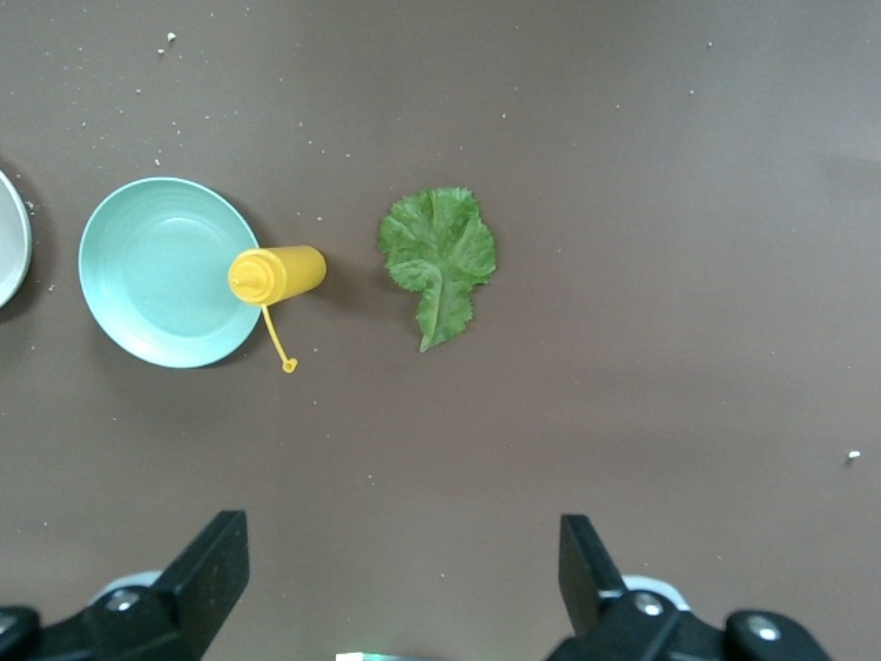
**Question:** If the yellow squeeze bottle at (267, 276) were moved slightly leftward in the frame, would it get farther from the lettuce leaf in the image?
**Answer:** yes

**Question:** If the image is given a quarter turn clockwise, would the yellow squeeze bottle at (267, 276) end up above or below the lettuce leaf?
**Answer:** above

